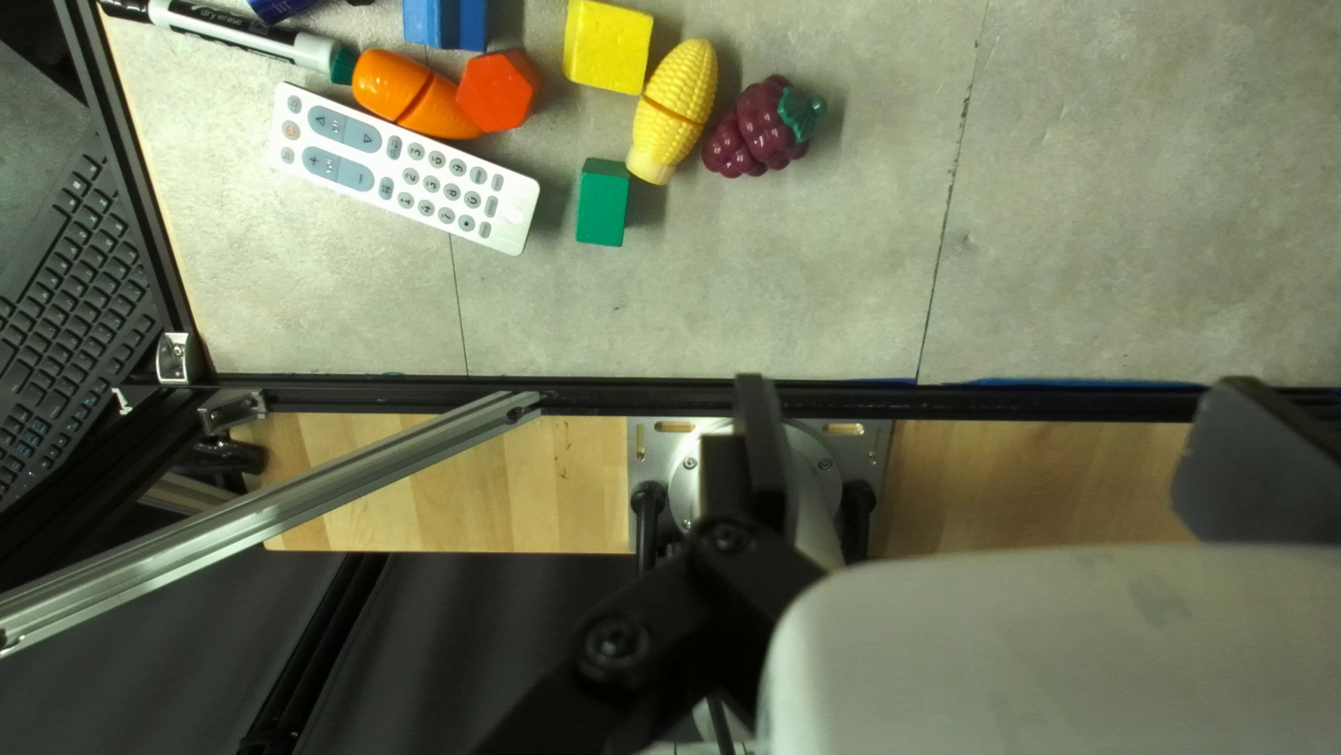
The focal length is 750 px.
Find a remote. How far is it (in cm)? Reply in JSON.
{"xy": [337, 147], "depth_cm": 41.7}
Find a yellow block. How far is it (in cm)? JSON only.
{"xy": [607, 35], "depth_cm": 38.3}
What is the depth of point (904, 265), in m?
0.472
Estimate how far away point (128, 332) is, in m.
0.577
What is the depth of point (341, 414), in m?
0.525
